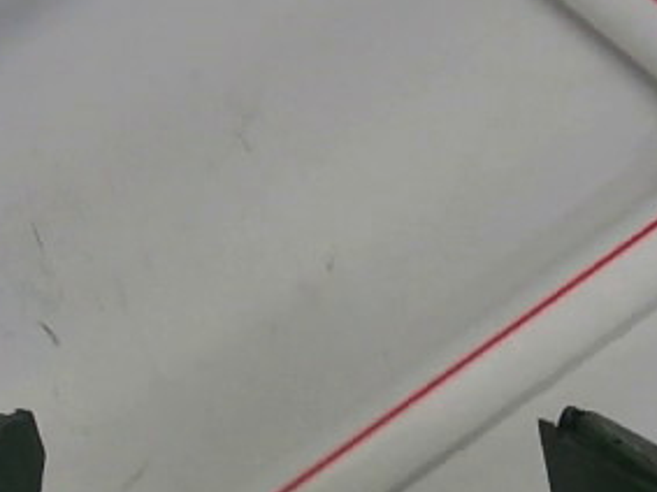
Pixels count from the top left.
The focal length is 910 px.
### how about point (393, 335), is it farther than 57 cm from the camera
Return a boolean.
false

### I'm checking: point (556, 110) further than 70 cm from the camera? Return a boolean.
false

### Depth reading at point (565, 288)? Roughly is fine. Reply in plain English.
Point (565, 288) is at a depth of 24 cm.

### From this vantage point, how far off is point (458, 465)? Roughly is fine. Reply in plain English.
The range from the camera to point (458, 465) is 25 cm.

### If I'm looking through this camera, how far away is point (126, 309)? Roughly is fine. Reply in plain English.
The z-distance from the camera to point (126, 309) is 30 cm.

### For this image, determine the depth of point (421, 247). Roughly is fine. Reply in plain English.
The depth at point (421, 247) is 29 cm.

